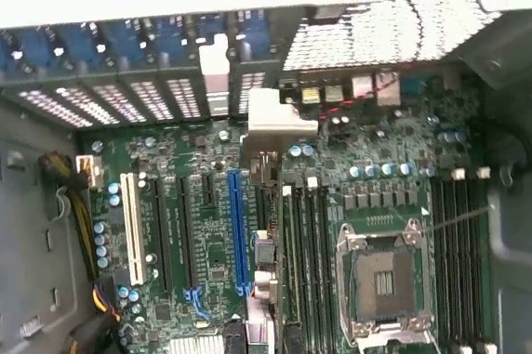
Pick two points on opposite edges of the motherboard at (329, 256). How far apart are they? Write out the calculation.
Real size ≈ 30.7 cm
Endpoints: (114, 282), (487, 237)
Size in the image = sqrt((487 - 114)^2 + (282 - 237)^2) = 376 px
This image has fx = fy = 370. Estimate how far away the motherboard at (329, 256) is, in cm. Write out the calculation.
Distance = focal length * real size / size in the image = 370 * 30.7 / 376 = 30.2 cm
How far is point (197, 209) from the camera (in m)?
0.292
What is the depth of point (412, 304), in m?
0.298
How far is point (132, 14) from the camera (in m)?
0.140
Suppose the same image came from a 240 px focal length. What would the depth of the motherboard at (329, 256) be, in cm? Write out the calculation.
Distance = focal length * real size / size in the image = 240 * 30.7 / 376 = 19.6 cm
